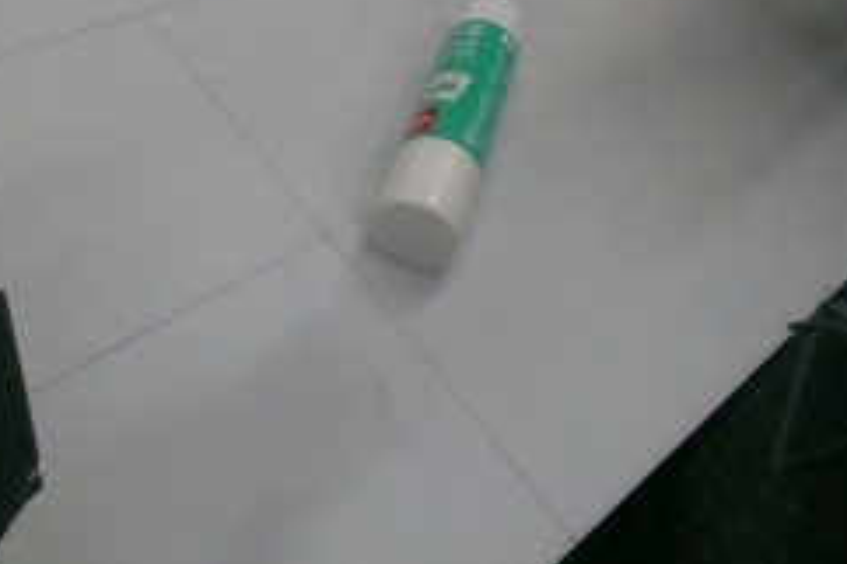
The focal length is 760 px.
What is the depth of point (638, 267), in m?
0.245
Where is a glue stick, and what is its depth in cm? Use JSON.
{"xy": [421, 208], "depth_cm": 19.9}
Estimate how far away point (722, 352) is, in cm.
24.1
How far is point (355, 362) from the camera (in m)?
0.201
